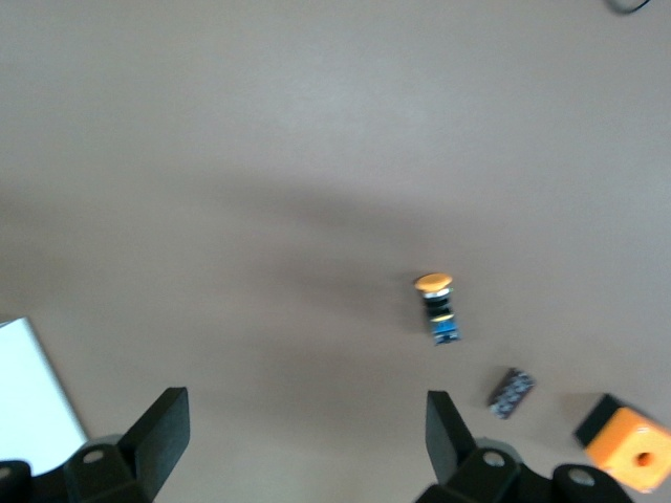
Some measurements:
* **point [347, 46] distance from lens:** 42.8 centimeters.
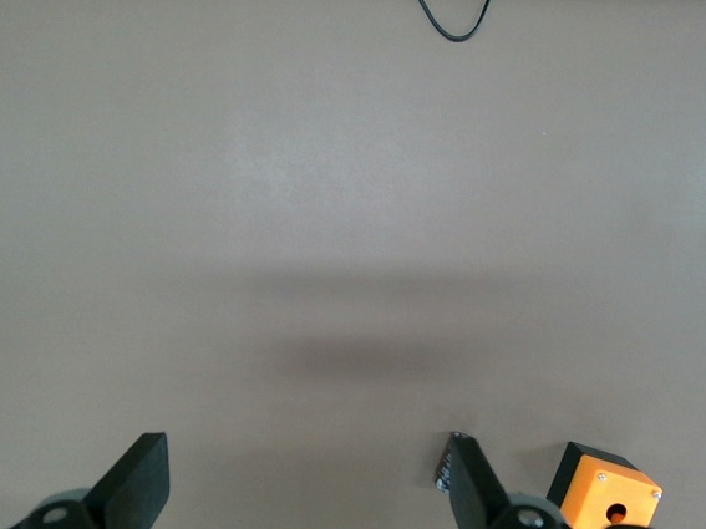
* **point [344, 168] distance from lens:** 49.8 centimeters.
